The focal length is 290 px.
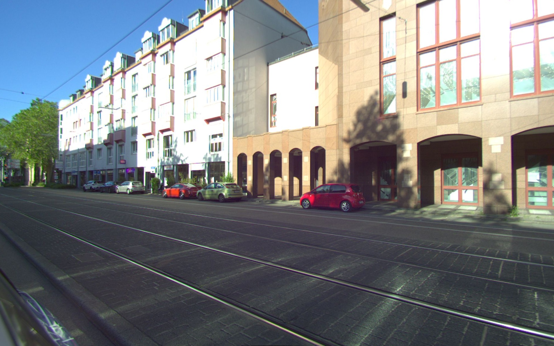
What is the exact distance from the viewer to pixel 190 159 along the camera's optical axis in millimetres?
28289

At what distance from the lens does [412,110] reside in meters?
14.8

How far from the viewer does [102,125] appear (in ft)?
146

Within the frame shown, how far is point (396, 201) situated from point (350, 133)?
468 centimetres

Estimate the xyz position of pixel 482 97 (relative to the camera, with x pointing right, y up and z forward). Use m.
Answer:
(9.37, 3.22, 12.84)

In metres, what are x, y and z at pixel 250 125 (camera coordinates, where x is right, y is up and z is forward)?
(-2.03, 4.04, 25.75)

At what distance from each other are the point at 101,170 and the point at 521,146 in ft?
163

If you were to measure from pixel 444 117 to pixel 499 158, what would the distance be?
2.87 metres

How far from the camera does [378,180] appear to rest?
1908 centimetres

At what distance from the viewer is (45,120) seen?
60184 millimetres

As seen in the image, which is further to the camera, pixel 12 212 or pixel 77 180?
pixel 77 180

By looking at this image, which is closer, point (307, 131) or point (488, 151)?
point (488, 151)

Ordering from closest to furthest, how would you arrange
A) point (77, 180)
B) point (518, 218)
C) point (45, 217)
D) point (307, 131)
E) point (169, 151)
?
1. point (45, 217)
2. point (518, 218)
3. point (307, 131)
4. point (169, 151)
5. point (77, 180)

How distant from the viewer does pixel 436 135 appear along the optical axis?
1582 centimetres

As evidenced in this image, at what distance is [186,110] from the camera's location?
29.3 meters

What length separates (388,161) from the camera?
18844 millimetres

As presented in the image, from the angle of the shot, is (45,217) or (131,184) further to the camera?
(131,184)

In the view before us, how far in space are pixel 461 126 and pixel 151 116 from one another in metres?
30.2

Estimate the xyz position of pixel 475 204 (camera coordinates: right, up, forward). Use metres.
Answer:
(10.14, -1.60, 14.38)

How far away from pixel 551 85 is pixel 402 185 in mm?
6970

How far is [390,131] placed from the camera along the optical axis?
15.5m

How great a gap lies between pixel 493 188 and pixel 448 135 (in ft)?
13.2

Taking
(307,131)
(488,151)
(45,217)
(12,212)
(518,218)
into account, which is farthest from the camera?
(307,131)
